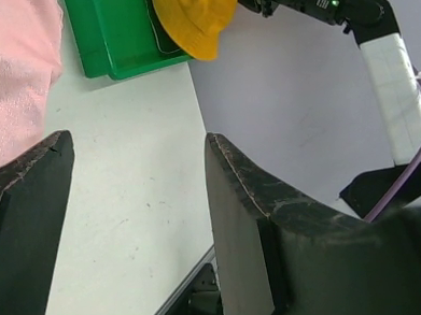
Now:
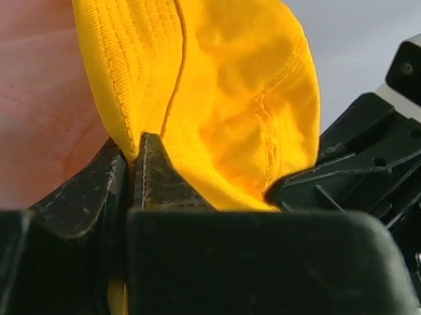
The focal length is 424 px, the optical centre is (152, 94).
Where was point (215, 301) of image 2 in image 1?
on the gripper
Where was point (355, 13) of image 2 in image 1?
out of view
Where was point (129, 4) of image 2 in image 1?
out of view
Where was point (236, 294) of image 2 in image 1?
on the gripper
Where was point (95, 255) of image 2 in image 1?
on the gripper
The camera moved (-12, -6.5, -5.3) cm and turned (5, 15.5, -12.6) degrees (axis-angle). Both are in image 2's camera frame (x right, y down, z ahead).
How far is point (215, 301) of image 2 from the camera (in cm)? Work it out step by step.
In image 1: it moves with the camera, so can't triangulate
Depth by eye ≈ 3.0 cm
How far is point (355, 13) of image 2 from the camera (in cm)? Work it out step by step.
In image 1: out of view, so can't triangulate
Depth by eye ≈ 89.3 cm
